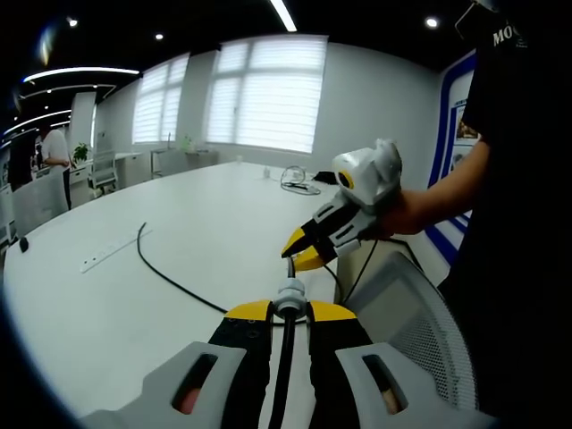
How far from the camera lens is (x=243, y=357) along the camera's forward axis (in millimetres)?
53

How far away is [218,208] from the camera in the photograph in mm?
757

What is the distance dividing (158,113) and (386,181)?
15.400 feet

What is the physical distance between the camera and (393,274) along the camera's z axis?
28.3 centimetres

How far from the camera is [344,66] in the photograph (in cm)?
183.5

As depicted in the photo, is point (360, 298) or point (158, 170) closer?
point (360, 298)

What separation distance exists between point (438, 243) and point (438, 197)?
6.427 feet

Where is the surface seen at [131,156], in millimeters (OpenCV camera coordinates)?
(-2935, -1131, 2480)

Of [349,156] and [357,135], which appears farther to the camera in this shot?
[357,135]

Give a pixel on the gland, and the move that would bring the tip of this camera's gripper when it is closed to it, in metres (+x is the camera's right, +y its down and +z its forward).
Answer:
(289,298), offset (-0.003, -0.008, -0.004)

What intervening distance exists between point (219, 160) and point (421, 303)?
3.14 meters

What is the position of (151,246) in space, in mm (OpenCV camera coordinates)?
(-396, 83, 435)

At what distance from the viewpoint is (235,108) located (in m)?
2.53

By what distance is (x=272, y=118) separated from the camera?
244.0 cm

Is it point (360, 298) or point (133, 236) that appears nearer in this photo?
point (360, 298)

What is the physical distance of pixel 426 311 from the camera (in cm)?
18.8

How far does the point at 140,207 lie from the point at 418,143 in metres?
2.77

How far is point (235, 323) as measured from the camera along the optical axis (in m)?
0.08
